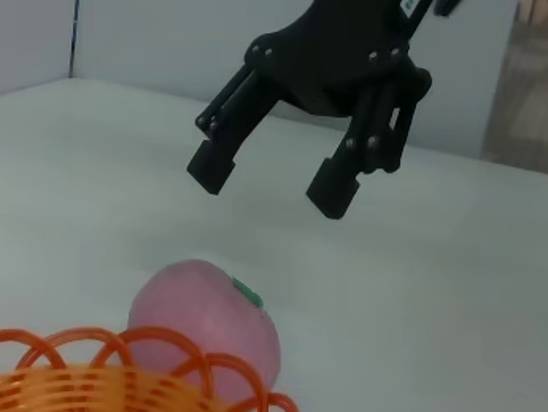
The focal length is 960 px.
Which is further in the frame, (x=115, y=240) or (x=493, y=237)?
(x=493, y=237)

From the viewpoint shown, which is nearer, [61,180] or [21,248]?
[21,248]

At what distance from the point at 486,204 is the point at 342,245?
6.34 inches

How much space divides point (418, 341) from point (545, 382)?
5.6 cm

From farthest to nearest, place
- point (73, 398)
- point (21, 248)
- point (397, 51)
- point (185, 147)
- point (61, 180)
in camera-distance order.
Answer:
point (185, 147), point (61, 180), point (21, 248), point (397, 51), point (73, 398)

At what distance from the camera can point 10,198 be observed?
547mm

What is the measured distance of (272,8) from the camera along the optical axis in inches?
31.92

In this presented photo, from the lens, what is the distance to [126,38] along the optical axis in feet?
2.774

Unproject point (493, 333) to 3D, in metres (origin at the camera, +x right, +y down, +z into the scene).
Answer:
(0.104, 0.061, 0.473)

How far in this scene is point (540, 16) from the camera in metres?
3.692

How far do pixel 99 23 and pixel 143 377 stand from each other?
1.901 ft

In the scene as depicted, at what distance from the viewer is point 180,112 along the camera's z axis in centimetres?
80.4

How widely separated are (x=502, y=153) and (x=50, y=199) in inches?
79.77

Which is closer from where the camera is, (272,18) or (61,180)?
(61,180)

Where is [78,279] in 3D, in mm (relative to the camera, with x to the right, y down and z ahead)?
(-93, 35, 455)

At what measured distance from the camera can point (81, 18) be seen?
2.787 ft

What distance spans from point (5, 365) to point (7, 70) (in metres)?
0.446

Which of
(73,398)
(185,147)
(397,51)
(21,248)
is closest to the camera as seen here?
(73,398)

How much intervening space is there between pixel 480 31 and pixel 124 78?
30.3cm

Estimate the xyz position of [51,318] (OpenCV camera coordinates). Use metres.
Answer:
(-0.096, 0.049, 0.412)

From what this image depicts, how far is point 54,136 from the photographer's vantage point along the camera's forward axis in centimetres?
68.3

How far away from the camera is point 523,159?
2422 millimetres

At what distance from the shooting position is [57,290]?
1.442ft
